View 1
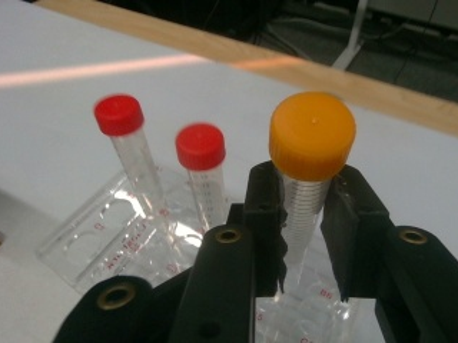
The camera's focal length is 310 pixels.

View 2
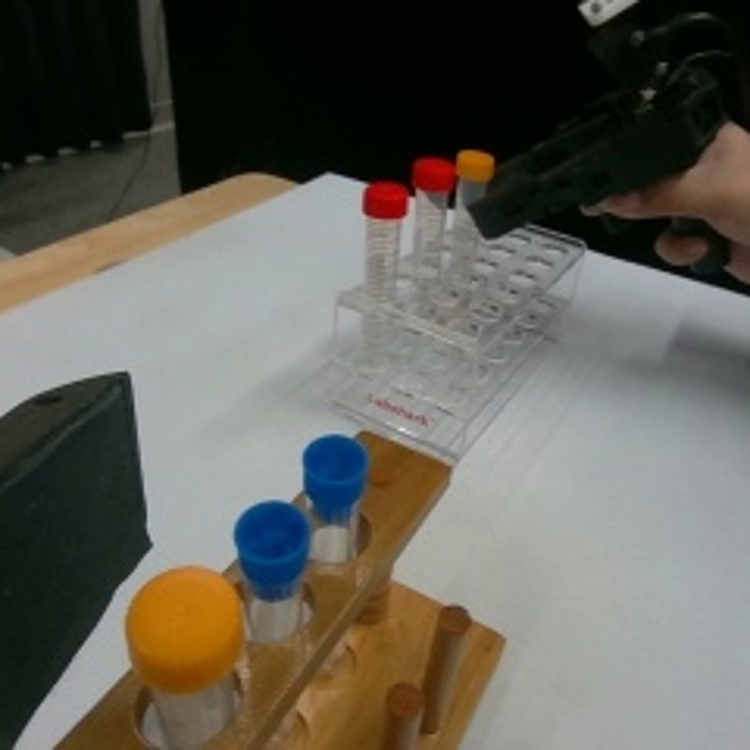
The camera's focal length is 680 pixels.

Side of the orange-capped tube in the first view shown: right.
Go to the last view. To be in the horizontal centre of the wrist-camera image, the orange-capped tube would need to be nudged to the right.
